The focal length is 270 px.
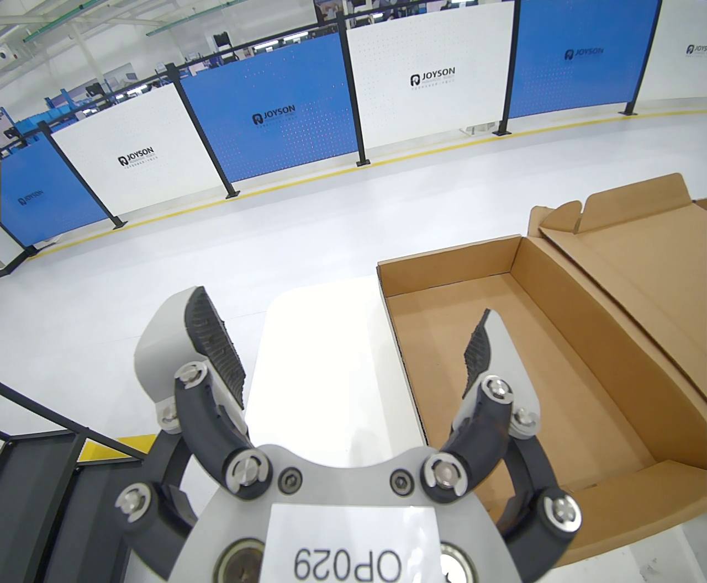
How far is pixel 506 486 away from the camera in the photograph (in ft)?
0.739

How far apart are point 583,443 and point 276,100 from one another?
2.868 meters

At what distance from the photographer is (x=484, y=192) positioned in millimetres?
1992

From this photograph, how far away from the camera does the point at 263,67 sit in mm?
2103

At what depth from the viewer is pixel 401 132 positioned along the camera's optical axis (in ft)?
8.791

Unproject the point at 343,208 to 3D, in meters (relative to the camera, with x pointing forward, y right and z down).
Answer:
(2.160, 0.026, -0.693)

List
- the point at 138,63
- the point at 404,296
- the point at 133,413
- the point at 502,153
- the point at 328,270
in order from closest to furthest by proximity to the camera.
the point at 404,296, the point at 133,413, the point at 328,270, the point at 502,153, the point at 138,63

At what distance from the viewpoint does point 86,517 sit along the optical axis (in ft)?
2.273

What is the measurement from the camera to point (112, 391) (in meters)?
1.306

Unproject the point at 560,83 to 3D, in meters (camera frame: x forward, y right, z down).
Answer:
(2.498, 2.292, -2.174)

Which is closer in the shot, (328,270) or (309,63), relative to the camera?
(328,270)

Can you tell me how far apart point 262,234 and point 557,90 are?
11.059ft

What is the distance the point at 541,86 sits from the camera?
8.243 ft

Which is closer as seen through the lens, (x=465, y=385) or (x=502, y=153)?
(x=465, y=385)

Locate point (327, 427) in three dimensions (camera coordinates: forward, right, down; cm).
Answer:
(29.0, -1.4, 14.9)

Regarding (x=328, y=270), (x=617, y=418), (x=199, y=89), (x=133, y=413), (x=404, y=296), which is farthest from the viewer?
(x=199, y=89)

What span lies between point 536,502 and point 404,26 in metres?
3.095

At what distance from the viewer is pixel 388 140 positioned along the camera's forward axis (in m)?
2.710

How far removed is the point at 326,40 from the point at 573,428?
287.6cm

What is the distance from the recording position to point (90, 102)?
2020 millimetres

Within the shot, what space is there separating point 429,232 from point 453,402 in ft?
5.401

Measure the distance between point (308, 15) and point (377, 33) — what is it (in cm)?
140.5

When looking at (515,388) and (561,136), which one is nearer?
(515,388)
